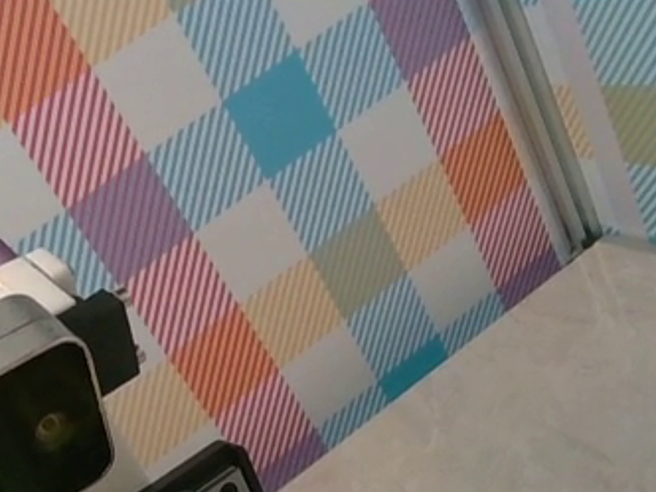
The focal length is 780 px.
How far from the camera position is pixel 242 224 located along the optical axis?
0.751 meters

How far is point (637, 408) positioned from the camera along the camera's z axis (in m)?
0.657

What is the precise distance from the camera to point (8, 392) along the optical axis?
0.137 m

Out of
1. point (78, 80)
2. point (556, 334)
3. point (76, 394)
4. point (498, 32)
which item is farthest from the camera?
point (498, 32)

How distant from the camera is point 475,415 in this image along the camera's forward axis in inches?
28.64

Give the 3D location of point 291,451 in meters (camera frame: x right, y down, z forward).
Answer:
(-0.039, 0.221, 0.824)

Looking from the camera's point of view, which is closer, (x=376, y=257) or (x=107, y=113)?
(x=107, y=113)

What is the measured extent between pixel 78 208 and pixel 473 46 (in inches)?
17.17

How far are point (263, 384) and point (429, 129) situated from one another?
1.023ft

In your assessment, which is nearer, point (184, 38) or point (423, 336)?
point (184, 38)

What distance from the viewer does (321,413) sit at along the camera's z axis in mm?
834

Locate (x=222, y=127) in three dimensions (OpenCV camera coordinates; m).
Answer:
(-0.099, -0.109, 0.726)

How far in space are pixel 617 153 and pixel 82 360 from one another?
0.777 meters

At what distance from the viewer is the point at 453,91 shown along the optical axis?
84.3 centimetres

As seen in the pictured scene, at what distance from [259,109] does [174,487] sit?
580 millimetres

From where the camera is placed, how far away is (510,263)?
92.4 cm

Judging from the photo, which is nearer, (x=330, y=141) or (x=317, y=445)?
(x=330, y=141)

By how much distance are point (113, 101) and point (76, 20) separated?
73 millimetres

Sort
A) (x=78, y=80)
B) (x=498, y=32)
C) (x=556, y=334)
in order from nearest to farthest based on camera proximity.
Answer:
(x=78, y=80), (x=556, y=334), (x=498, y=32)

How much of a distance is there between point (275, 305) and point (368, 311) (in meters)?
0.110

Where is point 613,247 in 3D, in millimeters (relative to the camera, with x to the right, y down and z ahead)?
(292, 5, 865)

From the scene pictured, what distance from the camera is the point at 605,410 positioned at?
67.0 centimetres

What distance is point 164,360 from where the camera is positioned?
73.5 centimetres
